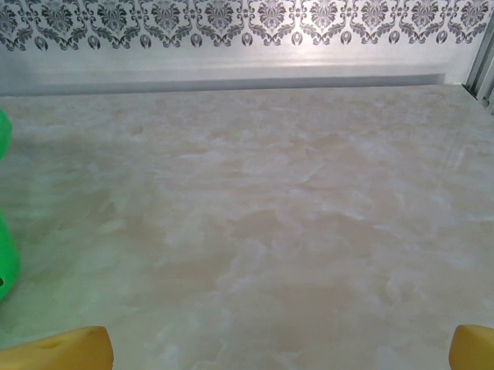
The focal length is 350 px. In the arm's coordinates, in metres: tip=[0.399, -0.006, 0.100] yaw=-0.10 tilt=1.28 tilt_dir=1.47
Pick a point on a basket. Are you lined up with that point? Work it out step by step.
Basket: pixel (5, 254)
Where the gripper would land if lowered vertically: below the picture
Offset right in the picture ≈ -0.157 m
Offset up in the picture ≈ 0.084 m
Picture right, in the arm's axes = (cos(yaw), sin(yaw)) = (cos(-0.10), sin(-0.10)) = (0.995, -0.100)
Picture up, in the arm's axes = (-sin(yaw), cos(yaw)) = (0.100, 0.995)
Move = offset right * picture right + offset up * picture up = -0.157 * (0.995, -0.100) + 0.084 * (0.100, 0.995) = (-0.148, 0.099) m
Goal = tip + move = (0.399, -0.006) + (-0.148, 0.099) = (0.251, 0.093) m
Length of the move = sqrt((-0.148)^2 + 0.099^2) = 0.178 m
Lined up (within 0.02 m)? 0.178 >= 0.02, so no
